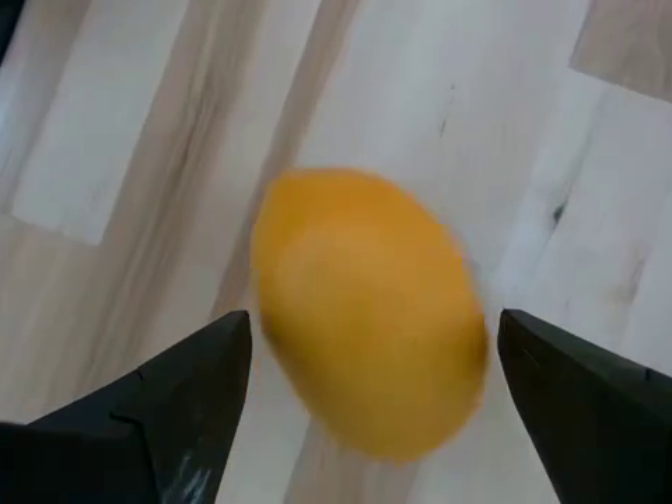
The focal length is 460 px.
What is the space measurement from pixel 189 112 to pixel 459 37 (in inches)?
3.81

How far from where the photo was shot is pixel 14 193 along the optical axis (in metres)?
0.154

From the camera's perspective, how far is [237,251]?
153mm

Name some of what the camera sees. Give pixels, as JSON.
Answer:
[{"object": "fruit", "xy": [370, 329]}]

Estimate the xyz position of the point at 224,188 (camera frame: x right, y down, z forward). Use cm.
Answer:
(-3.8, -2.2, 15.4)

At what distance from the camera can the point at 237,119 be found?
155mm

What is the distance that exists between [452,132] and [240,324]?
101 mm

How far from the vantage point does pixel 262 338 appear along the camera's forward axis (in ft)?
0.502

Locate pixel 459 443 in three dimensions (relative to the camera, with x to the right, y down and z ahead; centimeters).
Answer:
(4.1, 6.3, 15.0)

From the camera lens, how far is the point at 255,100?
156 mm

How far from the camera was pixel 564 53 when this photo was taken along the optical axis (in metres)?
0.157

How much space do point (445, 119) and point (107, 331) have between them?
0.135 m

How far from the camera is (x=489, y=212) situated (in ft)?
0.504

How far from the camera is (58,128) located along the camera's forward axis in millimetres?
155

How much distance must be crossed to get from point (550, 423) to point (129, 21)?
0.573ft
